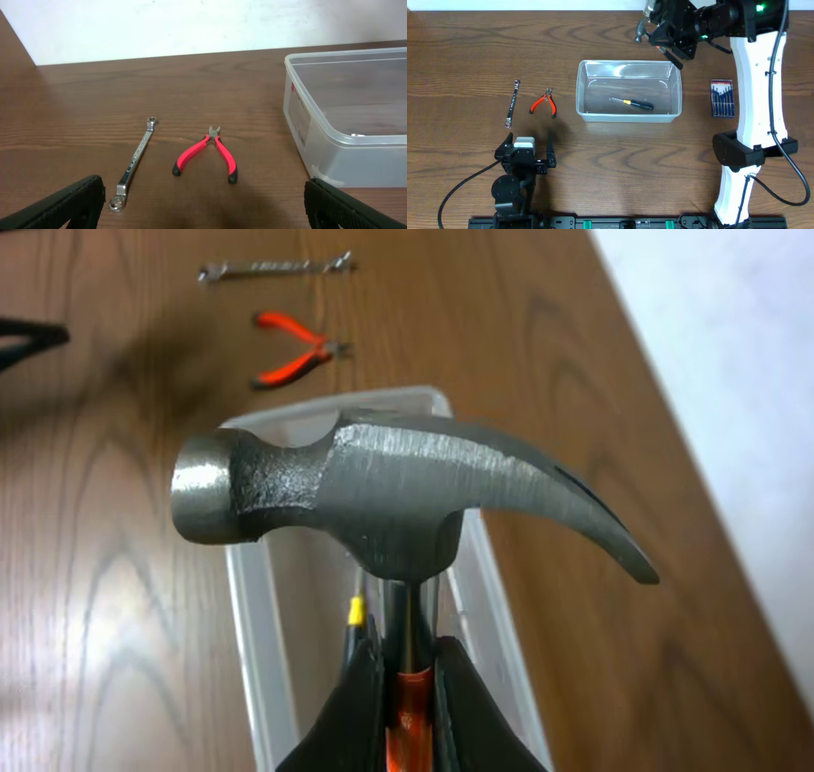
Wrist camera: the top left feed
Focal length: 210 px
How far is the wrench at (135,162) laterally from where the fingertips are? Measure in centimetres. Left 10.1 cm
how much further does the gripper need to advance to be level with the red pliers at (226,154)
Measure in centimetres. 16.4 cm
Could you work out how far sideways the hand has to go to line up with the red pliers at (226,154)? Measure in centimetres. Right 3.0 cm
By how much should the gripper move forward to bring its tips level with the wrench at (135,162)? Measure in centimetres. 16.8 cm
